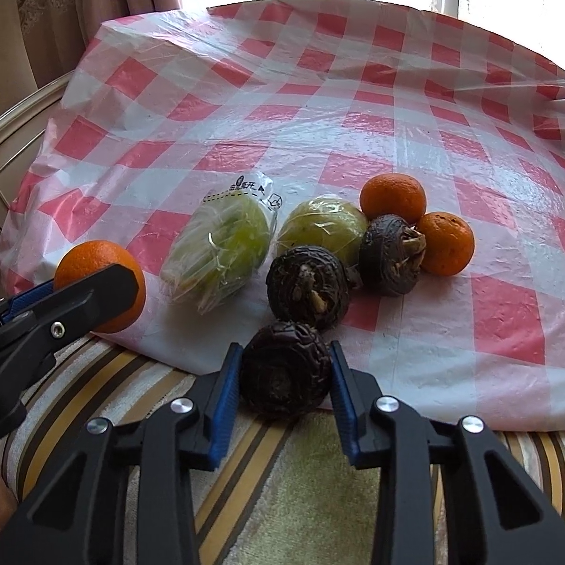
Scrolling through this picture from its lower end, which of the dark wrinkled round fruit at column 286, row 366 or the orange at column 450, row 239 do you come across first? the dark wrinkled round fruit
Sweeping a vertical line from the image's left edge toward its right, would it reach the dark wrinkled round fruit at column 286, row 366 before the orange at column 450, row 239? yes
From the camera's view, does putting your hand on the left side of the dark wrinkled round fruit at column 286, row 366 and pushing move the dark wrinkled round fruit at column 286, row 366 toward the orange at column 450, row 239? yes
